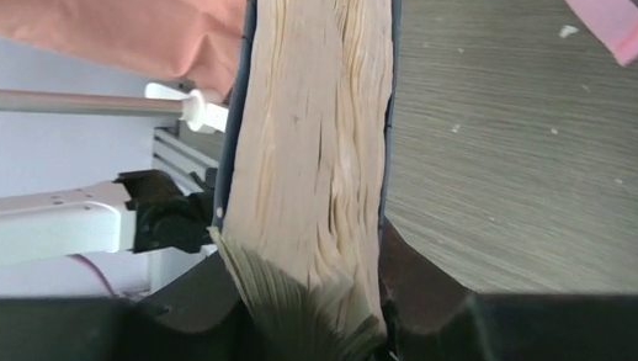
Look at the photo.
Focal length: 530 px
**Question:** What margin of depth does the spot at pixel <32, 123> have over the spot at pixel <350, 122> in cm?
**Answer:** 68.7

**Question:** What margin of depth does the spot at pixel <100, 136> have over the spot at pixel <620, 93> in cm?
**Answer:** 53.7

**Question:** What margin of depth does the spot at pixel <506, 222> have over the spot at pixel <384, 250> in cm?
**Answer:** 26.6

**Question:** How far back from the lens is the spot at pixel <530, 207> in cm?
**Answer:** 35.4

